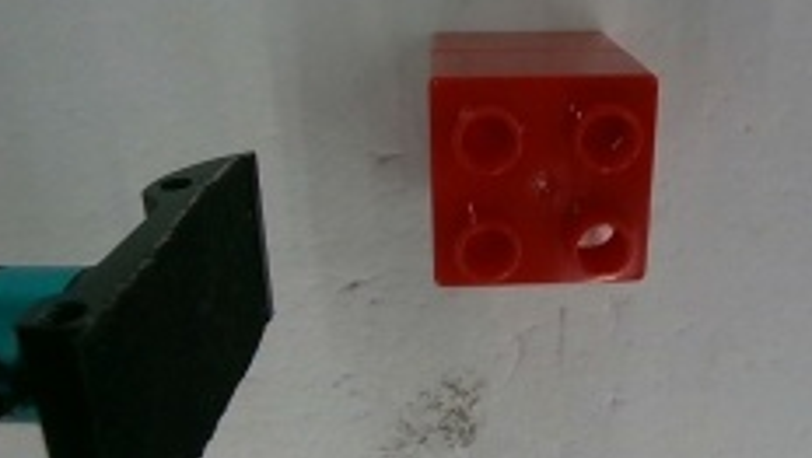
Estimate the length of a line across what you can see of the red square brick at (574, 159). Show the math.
Physical size ~ 3.0 cm
Endpoints: (432, 159), (652, 159)
Size in the image = 652 - 432 = 220 px
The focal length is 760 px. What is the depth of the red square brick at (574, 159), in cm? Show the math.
Distance = focal length * physical size / size in the image = 760 * 3.0 / 220 = 10.4 cm
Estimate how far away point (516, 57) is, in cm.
11.3
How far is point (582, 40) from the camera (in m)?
0.129
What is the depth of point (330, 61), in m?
0.136
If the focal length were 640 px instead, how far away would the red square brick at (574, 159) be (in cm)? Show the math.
Distance = focal length * physical size / size in the image = 640 * 3.0 / 220 = 8.7 cm
